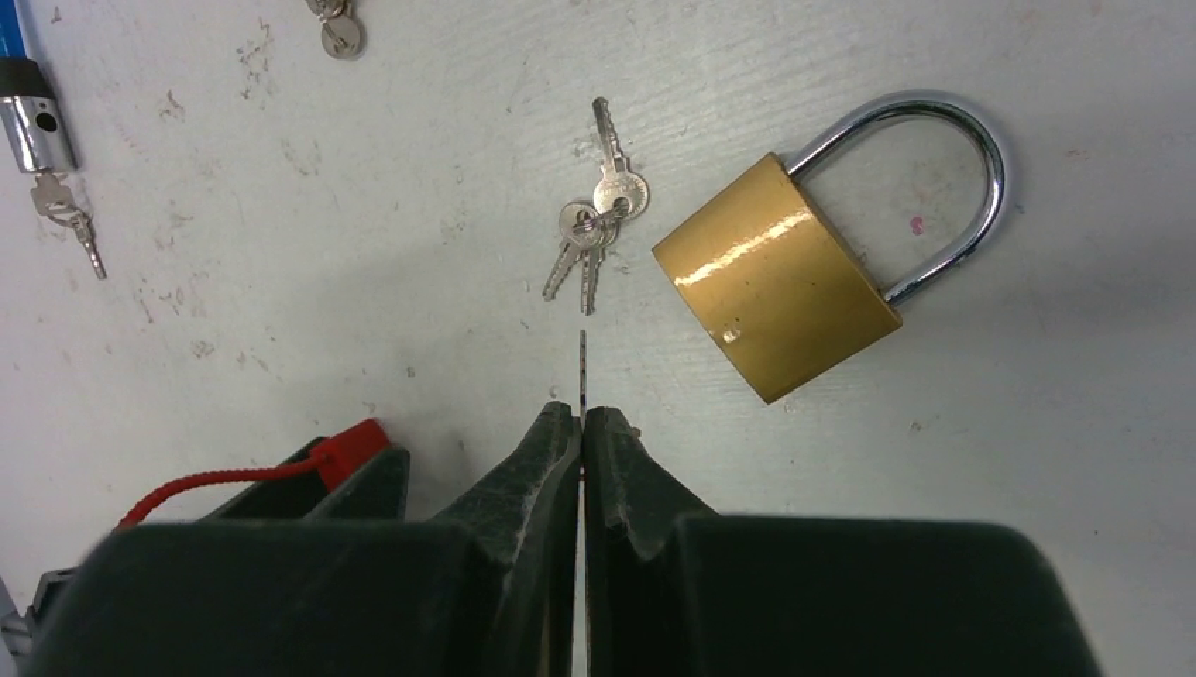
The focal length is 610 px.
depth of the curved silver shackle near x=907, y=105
about 0.174 m
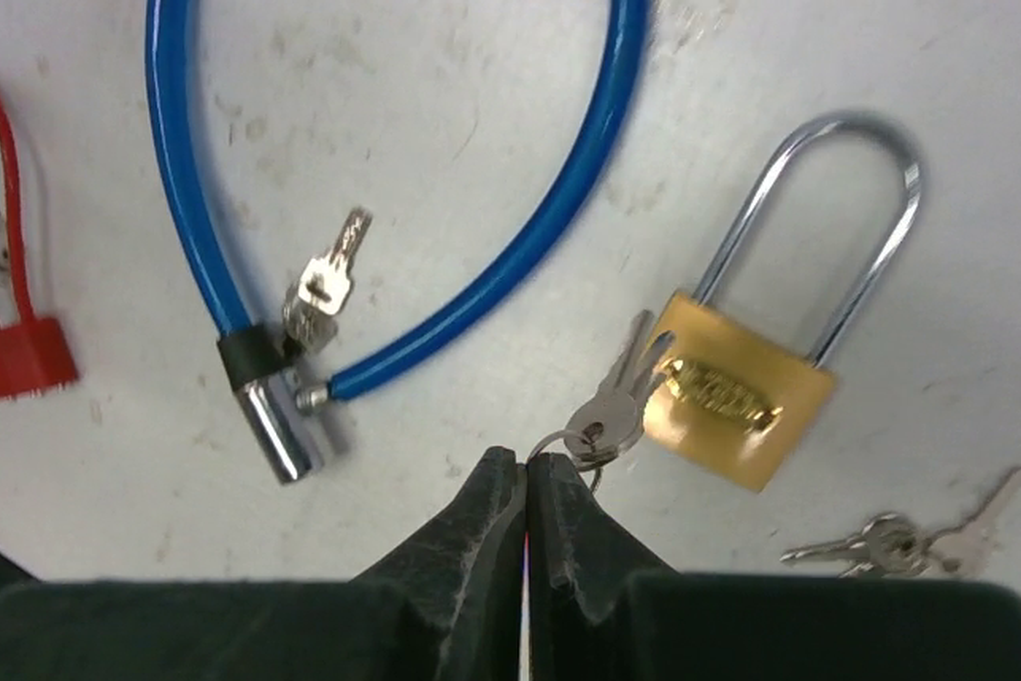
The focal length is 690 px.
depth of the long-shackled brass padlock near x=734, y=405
about 0.217 m
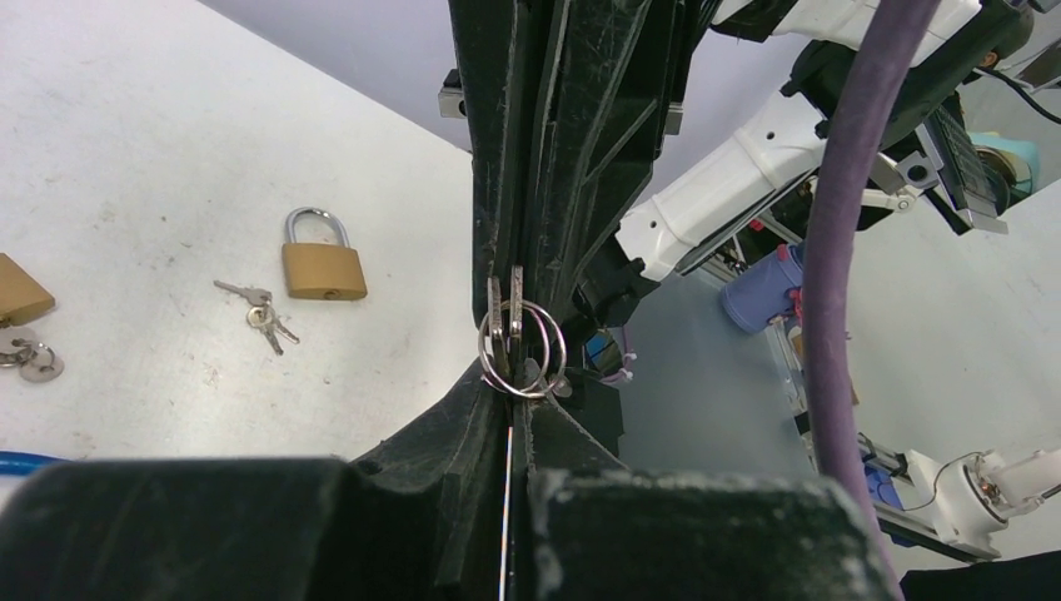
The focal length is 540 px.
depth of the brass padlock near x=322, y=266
about 0.473 m
